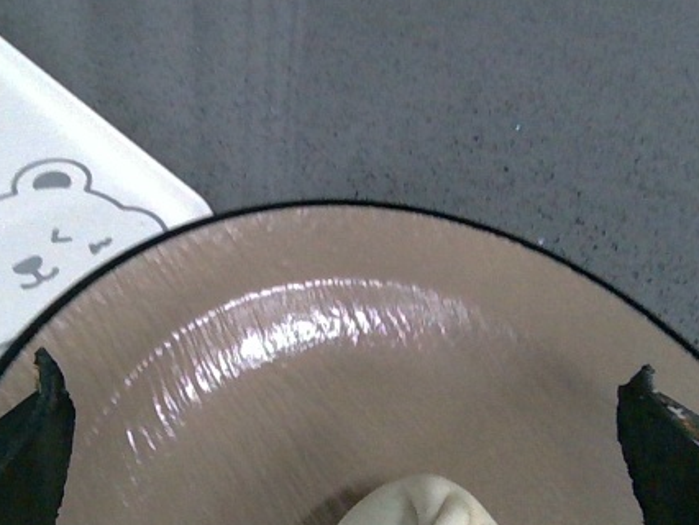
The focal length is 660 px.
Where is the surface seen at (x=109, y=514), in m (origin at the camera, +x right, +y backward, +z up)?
(-0.061, -0.161, -0.065)

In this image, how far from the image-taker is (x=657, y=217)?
336 mm

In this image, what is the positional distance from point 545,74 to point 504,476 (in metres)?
0.31

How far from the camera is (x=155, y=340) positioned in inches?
7.48

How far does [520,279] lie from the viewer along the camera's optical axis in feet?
0.74

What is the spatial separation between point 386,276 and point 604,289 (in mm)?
70

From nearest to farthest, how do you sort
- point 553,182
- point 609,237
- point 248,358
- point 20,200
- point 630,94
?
point 248,358
point 20,200
point 609,237
point 553,182
point 630,94

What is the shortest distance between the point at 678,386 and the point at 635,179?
18.6cm

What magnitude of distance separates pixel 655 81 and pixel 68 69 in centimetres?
37.1

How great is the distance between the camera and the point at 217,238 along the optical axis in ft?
0.68

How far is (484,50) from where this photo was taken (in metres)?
0.45

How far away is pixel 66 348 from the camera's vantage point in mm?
172

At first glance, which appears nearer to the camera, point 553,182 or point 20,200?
point 20,200

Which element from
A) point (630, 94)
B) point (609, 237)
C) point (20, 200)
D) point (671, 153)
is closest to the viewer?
point (20, 200)

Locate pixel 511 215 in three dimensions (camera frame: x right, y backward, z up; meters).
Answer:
(0.076, -0.321, 0.022)

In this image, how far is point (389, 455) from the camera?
0.20 m

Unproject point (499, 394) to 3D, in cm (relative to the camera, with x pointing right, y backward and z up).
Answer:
(4.7, -21.3, -4.2)

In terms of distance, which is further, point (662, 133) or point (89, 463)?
point (662, 133)

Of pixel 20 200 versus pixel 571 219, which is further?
pixel 571 219

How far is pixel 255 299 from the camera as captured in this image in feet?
0.69

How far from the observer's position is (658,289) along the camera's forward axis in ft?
0.98

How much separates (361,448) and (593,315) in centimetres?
8.5
